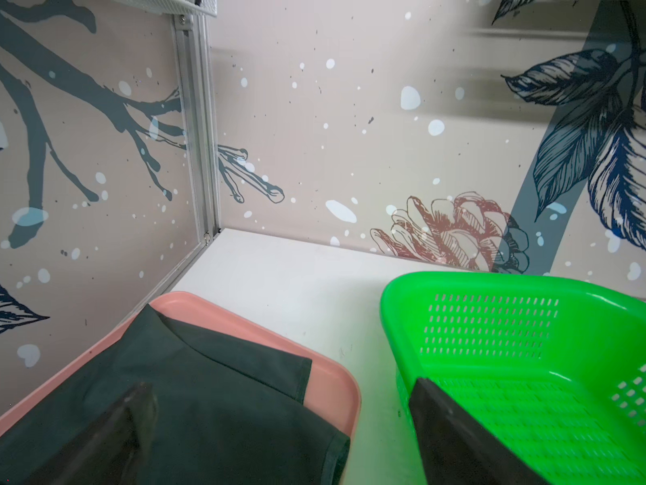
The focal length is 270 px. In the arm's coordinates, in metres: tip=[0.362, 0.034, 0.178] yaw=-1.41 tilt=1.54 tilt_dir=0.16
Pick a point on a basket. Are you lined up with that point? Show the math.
Basket: at (550, 354)
Going straight down, the gripper lands: below the picture
Error right in the picture ≈ 0.292 m
Error up in the picture ≈ 0.141 m
Picture right, in the arm's axes = (cos(yaw), sin(yaw)) = (cos(-1.41), sin(-1.41)) = (0.160, -0.987)
Picture up, in the arm's axes = (-sin(yaw), cos(yaw)) = (0.987, 0.160)
Move = error right × picture right + error up × picture up = 0.292 × (0.160, -0.987) + 0.141 × (0.987, 0.160) = (0.186, -0.266) m
New position = tip + move = (0.362, 0.034) + (0.186, -0.266) = (0.548, -0.232) m
Length of the move = √(0.186² + (-0.266)²) = 0.325 m
Lined up (within 0.02 m)? 0.325 ≥ 0.02, so no
